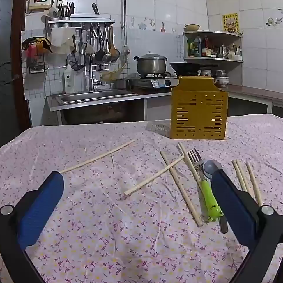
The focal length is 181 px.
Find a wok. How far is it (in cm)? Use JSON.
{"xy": [187, 67], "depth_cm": 158.8}
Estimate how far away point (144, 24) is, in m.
1.675
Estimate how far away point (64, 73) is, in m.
1.369
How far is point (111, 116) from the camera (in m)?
1.193
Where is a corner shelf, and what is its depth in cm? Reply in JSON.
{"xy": [214, 48], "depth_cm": 192.6}
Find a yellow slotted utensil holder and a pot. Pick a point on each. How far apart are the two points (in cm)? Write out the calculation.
Yellow slotted utensil holder: at (198, 117), depth ≈ 44.8 cm
Pot: at (151, 63), depth ≈ 138.7 cm
Gap across the image ≈ 45.7 cm
Depth gap = 138.7 - 44.8 = 93.9 cm
Total distance = sqrt(gap across the image^2 + depth gap^2) = sqrt(45.7^2 + 93.9^2) = 104.4 cm
